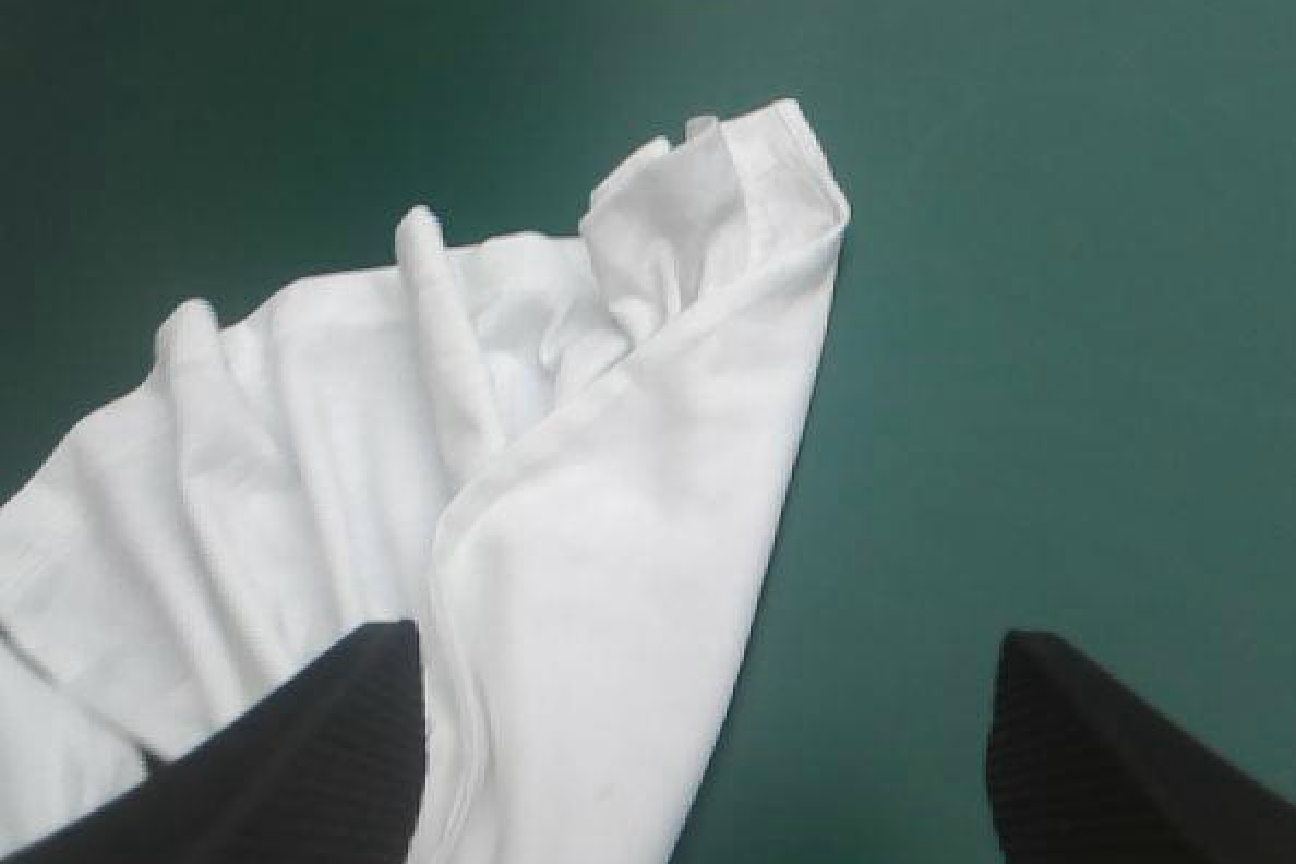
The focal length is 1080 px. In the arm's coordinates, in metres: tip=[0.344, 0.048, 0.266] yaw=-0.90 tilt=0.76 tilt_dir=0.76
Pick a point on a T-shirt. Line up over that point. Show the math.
T-shirt: at (592, 494)
Going straight down, the gripper lands at: (749, 802)
Error right in the image ≈ -0.044 m
Error up in the image ≈ 0.080 m
Image right, in the arm's axes = (cos(yaw), sin(yaw)) = (cos(-0.90), sin(-0.90)) = (0.622, -0.783)
Image up, in the arm's axes = (-sin(yaw), cos(yaw)) = (0.783, 0.622)
Move = error right × image right + error up × image up = -0.044 × (0.622, -0.783) + 0.080 × (0.783, 0.622) = (0.035, 0.084) m
Goal = tip + move = (0.344, 0.048) + (0.035, 0.084) = (0.379, 0.132) m
Length of the move = √(0.035² + 0.084²) = 0.091 m
Lined up before the move (within 0.02 m)? 0.091 ≥ 0.02, so no
